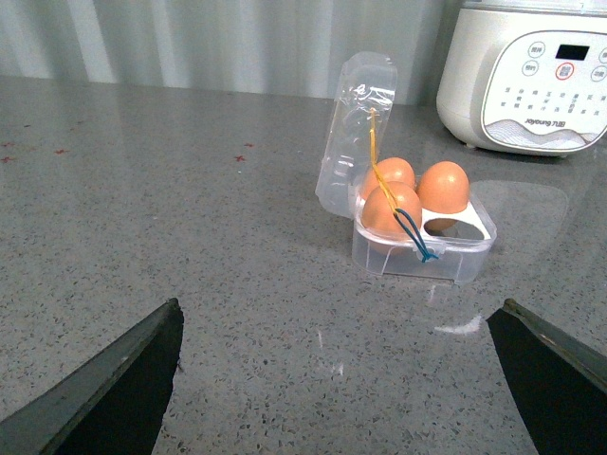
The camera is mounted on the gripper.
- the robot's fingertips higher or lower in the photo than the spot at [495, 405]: higher
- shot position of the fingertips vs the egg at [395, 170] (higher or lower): lower
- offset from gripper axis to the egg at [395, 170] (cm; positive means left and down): [-6.1, 3.2]
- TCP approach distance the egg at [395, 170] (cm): 19.3
